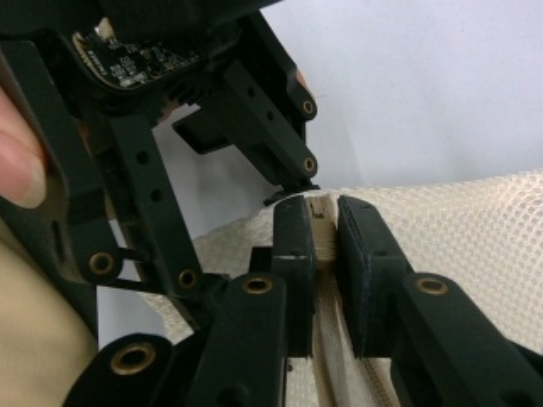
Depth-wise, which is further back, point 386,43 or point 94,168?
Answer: point 386,43
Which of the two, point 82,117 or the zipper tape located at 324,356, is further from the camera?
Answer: point 82,117
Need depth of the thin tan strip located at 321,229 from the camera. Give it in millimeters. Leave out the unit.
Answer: 96
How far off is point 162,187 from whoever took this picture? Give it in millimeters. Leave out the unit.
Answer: 108
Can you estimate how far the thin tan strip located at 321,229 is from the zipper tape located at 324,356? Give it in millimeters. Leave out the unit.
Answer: 31
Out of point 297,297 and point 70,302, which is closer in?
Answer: point 297,297
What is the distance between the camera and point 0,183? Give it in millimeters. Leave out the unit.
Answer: 91
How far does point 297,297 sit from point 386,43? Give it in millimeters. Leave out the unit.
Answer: 177
